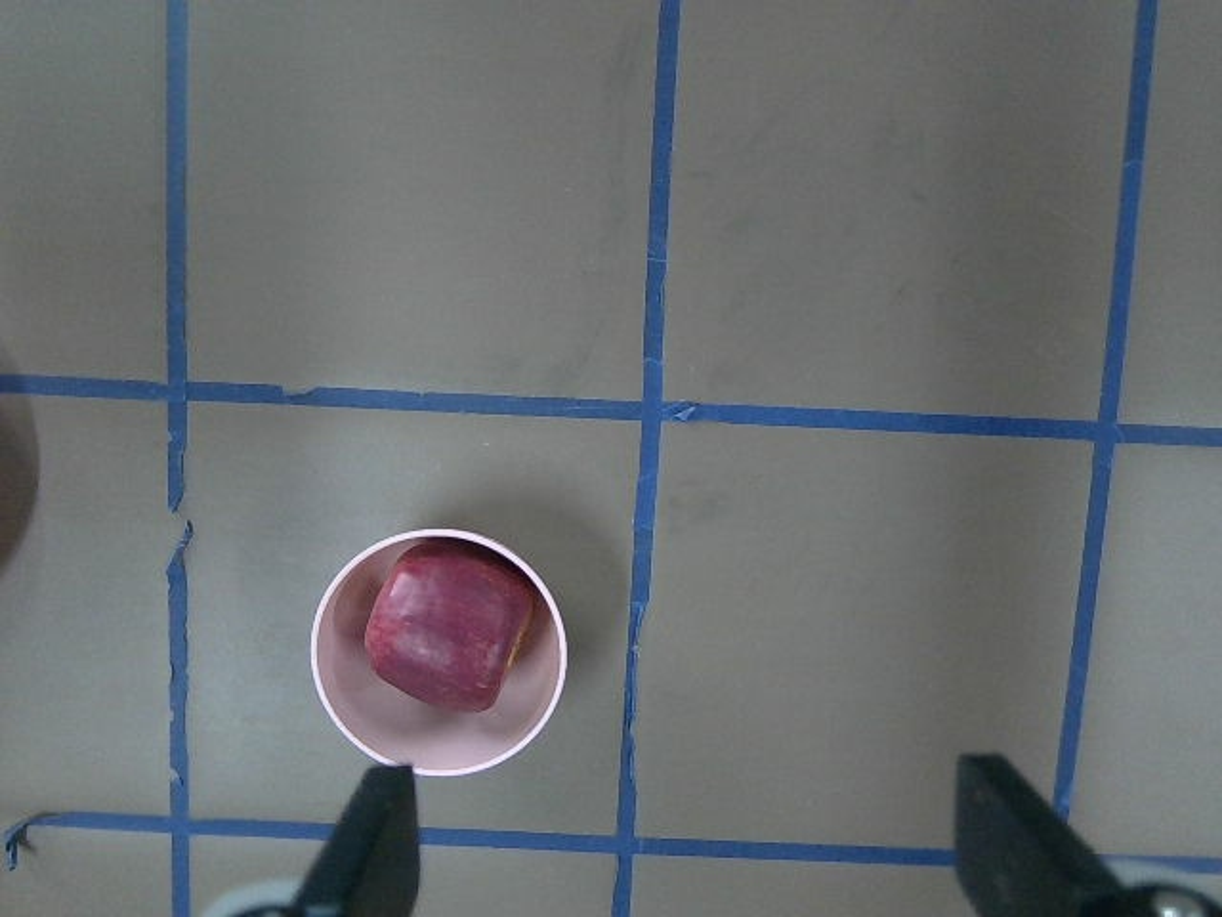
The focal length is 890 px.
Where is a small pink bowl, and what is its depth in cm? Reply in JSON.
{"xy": [388, 725], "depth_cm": 43.4}
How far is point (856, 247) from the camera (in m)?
0.45
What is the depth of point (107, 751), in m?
0.48
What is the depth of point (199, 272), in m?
0.45
